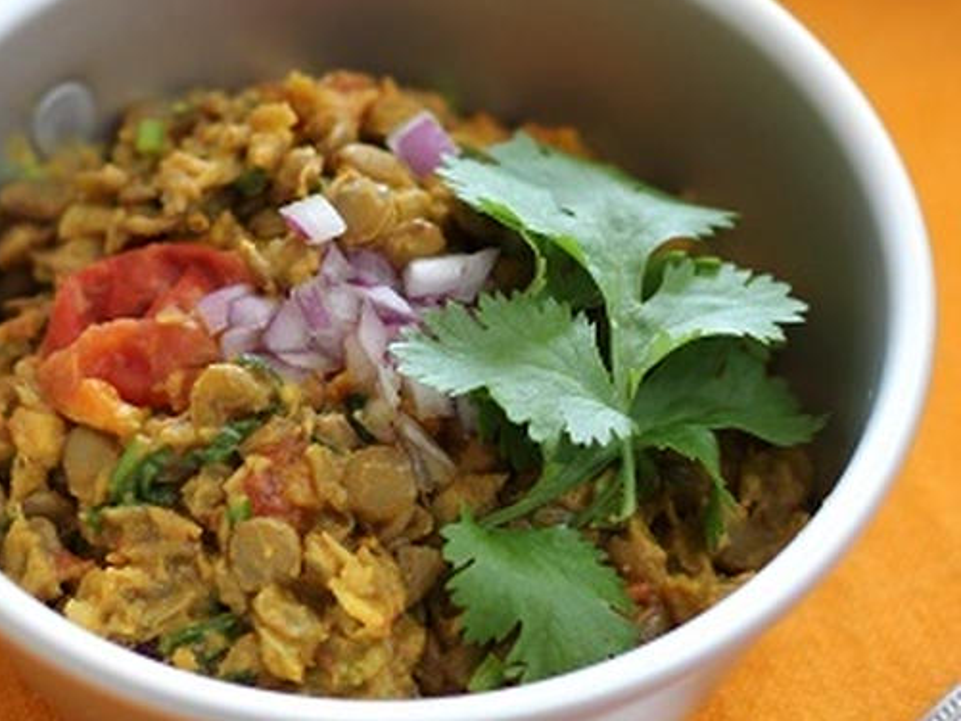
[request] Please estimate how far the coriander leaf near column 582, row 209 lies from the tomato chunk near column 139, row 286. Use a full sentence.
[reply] The vector from the coriander leaf near column 582, row 209 to the tomato chunk near column 139, row 286 has a length of 5.4 cm.
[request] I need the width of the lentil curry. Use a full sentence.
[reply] Side to side, the width of the lentil curry is about 9.3 cm.
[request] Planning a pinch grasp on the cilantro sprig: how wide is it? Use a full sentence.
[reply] Edge to edge, the cilantro sprig spans 5.0 cm.
